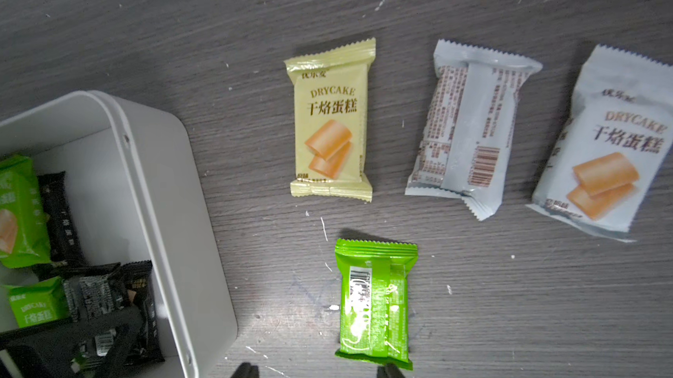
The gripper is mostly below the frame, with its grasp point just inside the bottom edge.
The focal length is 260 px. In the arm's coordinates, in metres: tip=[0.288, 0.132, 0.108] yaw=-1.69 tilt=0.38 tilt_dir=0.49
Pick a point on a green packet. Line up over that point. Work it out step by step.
Green packet: at (376, 266)
Where the gripper would land: (356, 284)
Gap right in the image ≈ 0.013 m
Gap up in the image ≈ 0.012 m
Image right, in the arm's axes = (cos(yaw), sin(yaw)) = (cos(-1.69), sin(-1.69)) = (-0.119, -0.993)
Image up, in the arm's axes = (-sin(yaw), cos(yaw)) = (0.993, -0.119)
Move = gap right · image right + gap up · image up = 0.013 · (-0.119, -0.993) + 0.012 · (0.993, -0.119) = (0.010, -0.014) m
Goal = tip + move = (0.288, 0.132) + (0.010, -0.014) = (0.298, 0.118) m
Length of the move = √(0.010² + (-0.014)²) = 0.017 m
Lined up already (within 0.02 m)? 0.017 < 0.02, so yes
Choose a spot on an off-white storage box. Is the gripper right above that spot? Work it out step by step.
Off-white storage box: at (151, 176)
Where the gripper would land: (356, 284)
Gap right in the image ≈ -0.117 m
Gap up in the image ≈ 0.067 m
Image right, in the arm's axes = (cos(yaw), sin(yaw)) = (cos(-1.69), sin(-1.69)) = (-0.119, -0.993)
Image up, in the arm's axes = (-sin(yaw), cos(yaw)) = (0.993, -0.119)
Move = gap right · image right + gap up · image up = -0.117 · (-0.119, -0.993) + 0.067 · (0.993, -0.119) = (0.080, 0.108) m
Goal = tip + move = (0.288, 0.132) + (0.080, 0.108) = (0.368, 0.240) m
Length of the move = √(0.080² + 0.108²) = 0.134 m
Lined up (within 0.02 m)? 0.134 ≥ 0.02, so no
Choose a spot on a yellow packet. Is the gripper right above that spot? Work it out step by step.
Yellow packet: at (329, 76)
Where the gripper would land: (356, 284)
Gap right in the image ≈ -0.019 m
Gap up in the image ≈ 0.123 m
Image right, in the arm's axes = (cos(yaw), sin(yaw)) = (cos(-1.69), sin(-1.69)) = (-0.119, -0.993)
Image up, in the arm's axes = (-sin(yaw), cos(yaw)) = (0.993, -0.119)
Move = gap right · image right + gap up · image up = -0.019 · (-0.119, -0.993) + 0.123 · (0.993, -0.119) = (0.124, 0.004) m
Goal = tip + move = (0.288, 0.132) + (0.124, 0.004) = (0.412, 0.136) m
Length of the move = √(0.124² + 0.004²) = 0.124 m
Lined up (within 0.02 m)? 0.124 ≥ 0.02, so no
